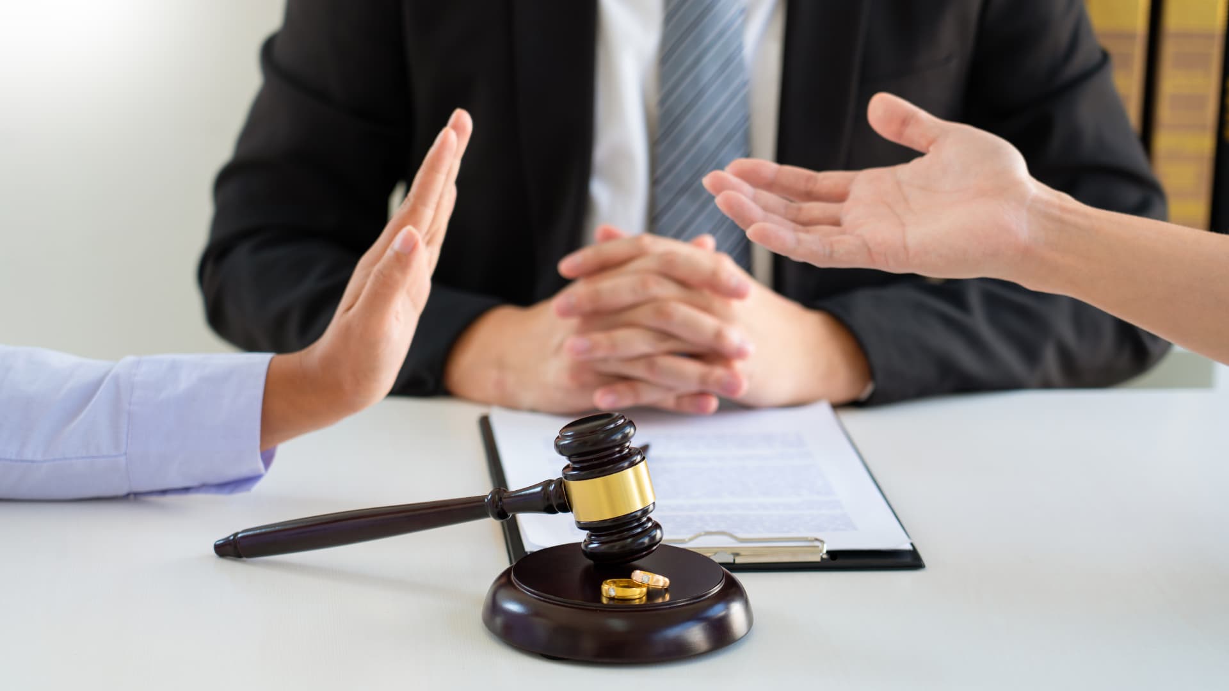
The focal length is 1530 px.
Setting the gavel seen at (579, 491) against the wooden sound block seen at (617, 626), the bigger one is the gavel.
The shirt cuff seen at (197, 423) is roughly 4 inches across.
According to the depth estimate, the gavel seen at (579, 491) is 29 inches from the camera.
